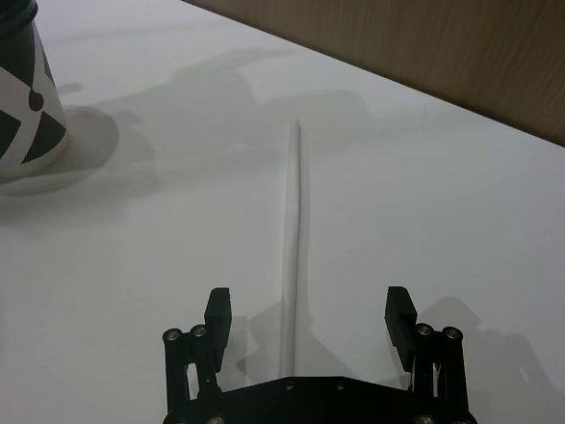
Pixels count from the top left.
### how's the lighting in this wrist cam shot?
It's fairly dim and soft, with faint shadows on the white surface.

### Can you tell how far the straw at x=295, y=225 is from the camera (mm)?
The depth is 235 mm.

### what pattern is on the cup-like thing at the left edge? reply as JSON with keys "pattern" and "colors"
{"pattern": "diamonds", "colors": ["dark green", "white"]}

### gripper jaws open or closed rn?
open

